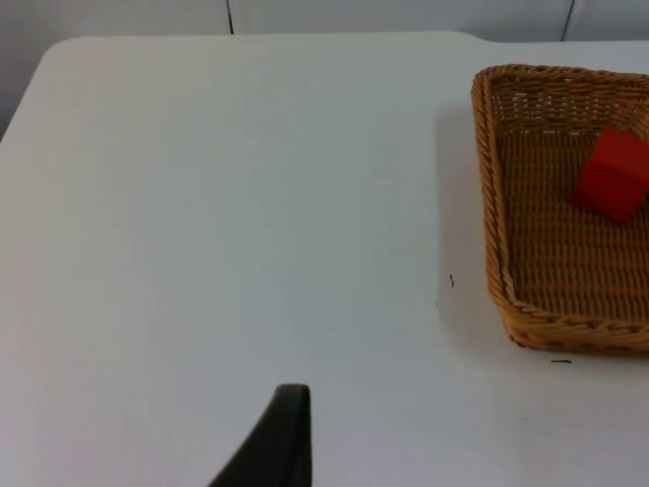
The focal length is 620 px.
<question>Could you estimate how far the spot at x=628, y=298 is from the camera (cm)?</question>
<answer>The spot at x=628, y=298 sits about 47.7 centimeters away.</answer>
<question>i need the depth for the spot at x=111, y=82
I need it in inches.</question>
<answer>Depth: 26.8 inches.</answer>
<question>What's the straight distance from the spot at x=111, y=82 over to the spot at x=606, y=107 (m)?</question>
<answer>Approximately 0.506 meters.</answer>
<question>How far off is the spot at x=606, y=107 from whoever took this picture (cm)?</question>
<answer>Roughly 58.2 centimeters.</answer>
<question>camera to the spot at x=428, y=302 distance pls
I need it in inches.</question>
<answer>Approximately 19.2 inches.</answer>
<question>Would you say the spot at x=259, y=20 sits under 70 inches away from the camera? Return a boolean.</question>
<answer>True</answer>
